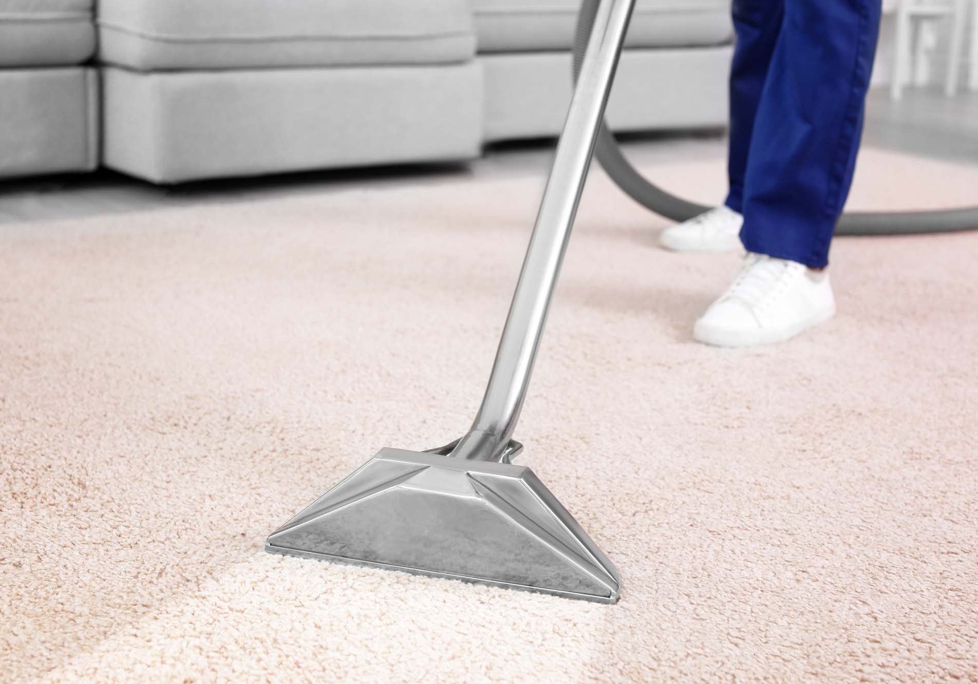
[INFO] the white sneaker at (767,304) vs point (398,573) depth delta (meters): 0.66
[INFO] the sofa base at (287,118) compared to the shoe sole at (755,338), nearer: shoe sole
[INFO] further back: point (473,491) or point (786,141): point (786,141)
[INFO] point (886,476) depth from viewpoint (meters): 1.77
